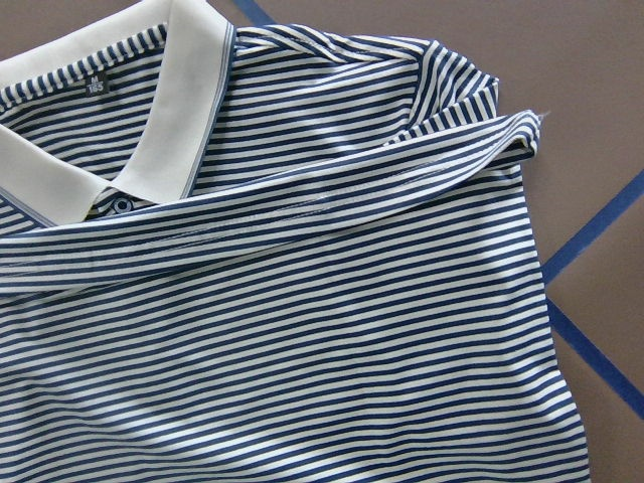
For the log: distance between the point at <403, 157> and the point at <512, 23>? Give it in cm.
10.4 cm

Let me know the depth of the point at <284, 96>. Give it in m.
0.275 m

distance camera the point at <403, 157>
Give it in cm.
26.2 cm

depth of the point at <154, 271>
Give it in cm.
27.7 cm

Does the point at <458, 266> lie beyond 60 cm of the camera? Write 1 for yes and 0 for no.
0

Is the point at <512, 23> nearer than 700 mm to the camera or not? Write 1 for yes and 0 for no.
1

